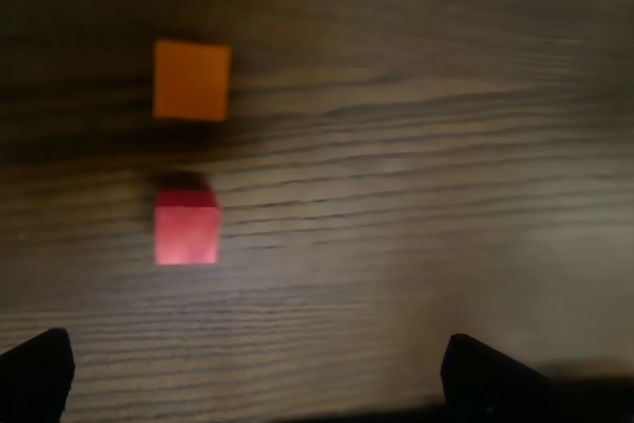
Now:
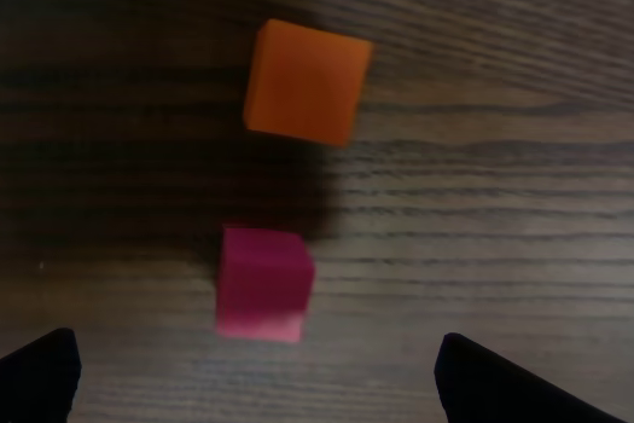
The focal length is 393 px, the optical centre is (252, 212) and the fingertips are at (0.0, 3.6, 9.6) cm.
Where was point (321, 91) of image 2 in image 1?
[199, 85]
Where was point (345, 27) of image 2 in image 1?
[223, 37]
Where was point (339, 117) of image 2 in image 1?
[215, 101]
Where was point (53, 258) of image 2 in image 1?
[30, 229]
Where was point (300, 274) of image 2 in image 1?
[207, 213]
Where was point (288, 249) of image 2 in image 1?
[201, 199]
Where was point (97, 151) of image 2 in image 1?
[52, 145]
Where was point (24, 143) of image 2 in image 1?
out of view
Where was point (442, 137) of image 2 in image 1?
[308, 108]
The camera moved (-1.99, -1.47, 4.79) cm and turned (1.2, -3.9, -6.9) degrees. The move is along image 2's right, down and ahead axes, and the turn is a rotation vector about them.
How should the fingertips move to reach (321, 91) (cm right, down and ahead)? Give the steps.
Match in image 1: (199, 85)
Lens distortion: small
Without the rotation = (199, 85) rotated by (-1.2, 3.9, 6.9) degrees = (241, 91)
Parallax in x = 241 - 321 = -80 px
Pixels from centre = 241 - 252 = -11 px
Depth = (focal length * move right - pixels from centre * move ahead) / parallax = (393 * (-1.99) - (-11) * 4.79) / (-80) = (-782.07 - (-52.69)) / (-80) = -729.38 / (-80) = 9.1 cm
Right of the camera = (x - centre x) * depth / focal length = (321 - 252) * 9.1 / 393 = 1.6 cm
Down from the camera = (y - centre y) * depth / focal length = (91 - 212) * 9.1 / 393 = -2.8 cm
From the fingertips = (right, down, depth) - fingertips = (1.6, -2.8, 9.1) - (0.0, 3.6, 9.6) = (1.6, -6.4, -0.5) cm
Would the fingertips close on that exact spot? no
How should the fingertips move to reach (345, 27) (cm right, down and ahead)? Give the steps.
Match in image 1: (223, 37)
Lens distortion: small
Without the rotation = (223, 37) rotated by (-1.2, 3.9, 6.9) degrees = (270, 46)
Parallax in x = 270 - 345 = -75 px
Pixels from centre = 270 - 252 = 18 px
Depth = (focal length * move right - pixels from centre * move ahead) / parallax = (393 * (-1.99) - 18 * 4.79) / (-75) = (-782.07 - 86.22) / (-75) = -868.29 / (-75) = 11.6 cm
Right of the camera = (x - centre x) * depth / focal length = (345 - 252) * 11.6 / 393 = 2.7 cm
Down from the camera = (y - centre y) * depth / focal length = (27 - 212) * 11.6 / 393 = -5.5 cm
From the fingertips = (right, down, depth) - fingertips = (2.7, -5.5, 11.6) - (0.0, 3.6, 9.6) = (2.7, -9.1, 2.0) cm
Would the fingertips close on that exact spot? no
